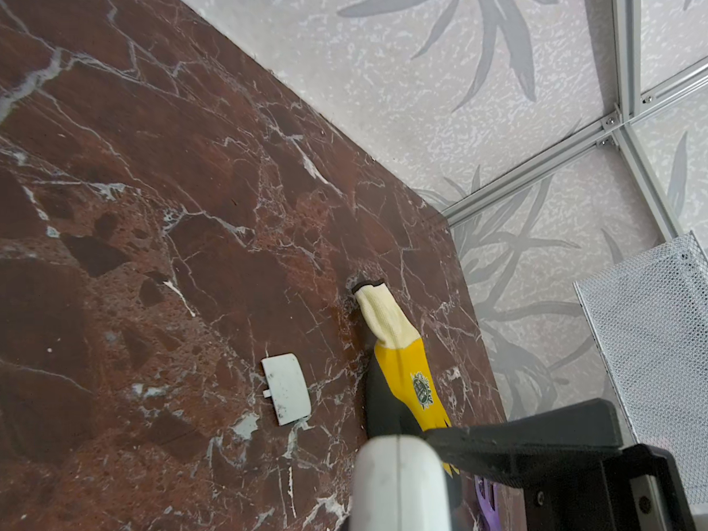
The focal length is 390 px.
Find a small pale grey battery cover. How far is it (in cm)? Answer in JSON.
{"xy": [287, 388], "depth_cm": 29.9}
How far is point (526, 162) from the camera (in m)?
0.801
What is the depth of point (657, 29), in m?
0.582
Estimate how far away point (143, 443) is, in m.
0.209
